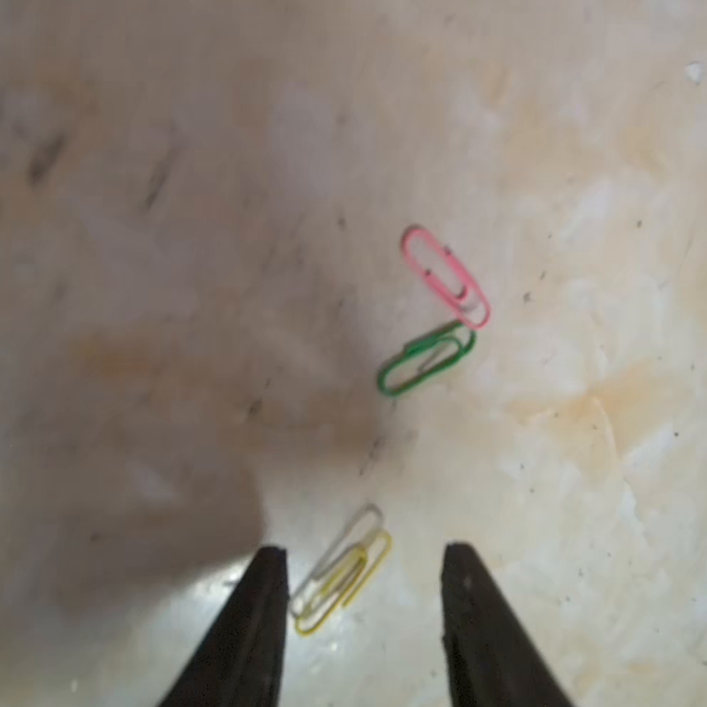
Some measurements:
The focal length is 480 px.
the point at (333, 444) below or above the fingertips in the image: above
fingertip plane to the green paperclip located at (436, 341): 3.6 cm
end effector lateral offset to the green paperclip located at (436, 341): right: 1.8 cm
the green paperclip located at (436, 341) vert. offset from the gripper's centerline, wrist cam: up: 2.8 cm
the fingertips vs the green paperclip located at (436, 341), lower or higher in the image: lower
